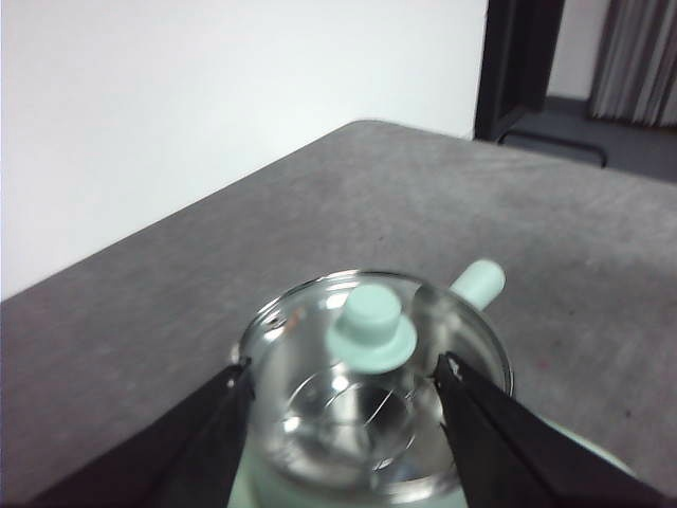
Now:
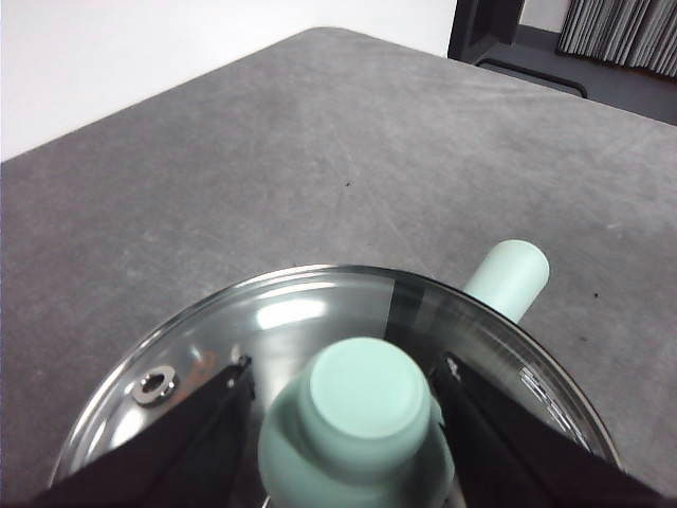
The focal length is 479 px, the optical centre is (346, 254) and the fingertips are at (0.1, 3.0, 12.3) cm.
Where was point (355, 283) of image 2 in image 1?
[377, 282]
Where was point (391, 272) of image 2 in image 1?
[398, 275]
